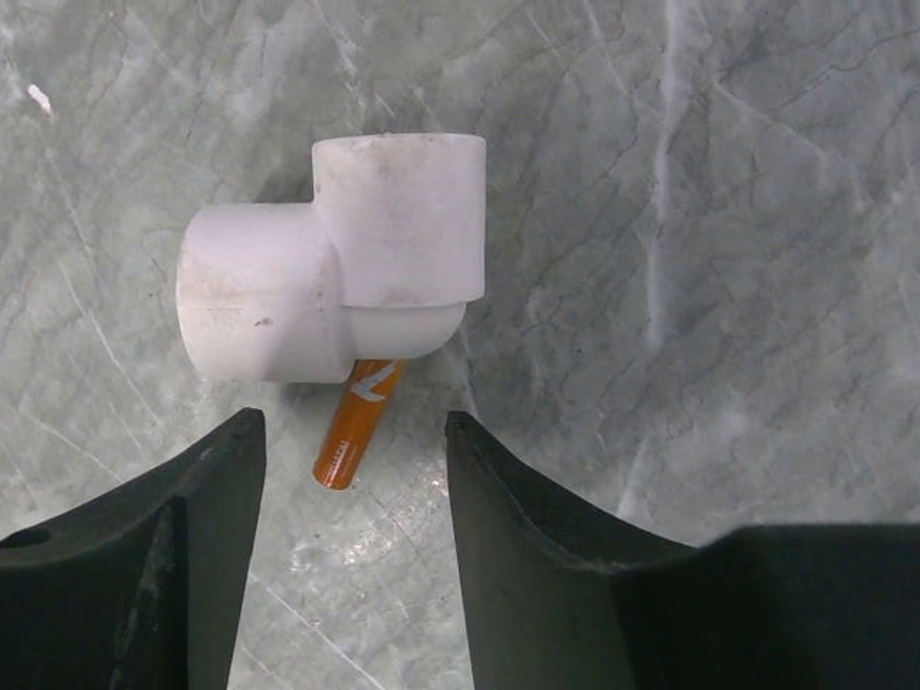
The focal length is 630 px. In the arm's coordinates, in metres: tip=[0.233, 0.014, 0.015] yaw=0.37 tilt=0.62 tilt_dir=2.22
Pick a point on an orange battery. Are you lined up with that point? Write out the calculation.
Orange battery: pixel (358, 413)
Spot straight below the gripper: (352, 420)
Offset right in the picture ≈ 0.002 m
Offset up in the picture ≈ 0.002 m
Picture right, in the arm's axes = (cos(yaw), sin(yaw)) = (cos(0.37), sin(0.37)) = (0.932, 0.362)
Picture up, in the arm's axes = (-sin(yaw), cos(yaw)) = (-0.362, 0.932)
Move = offset right × picture right + offset up × picture up = 0.002 × (0.932, 0.362) + 0.002 × (-0.362, 0.932) = (0.001, 0.003) m
Target = tip + move = (0.233, 0.014) + (0.001, 0.003) = (0.234, 0.017) m
Distance to move = √(0.001² + 0.003²) = 0.003 m
Lined up (within 0.02 m)? 0.003 < 0.02, so yes
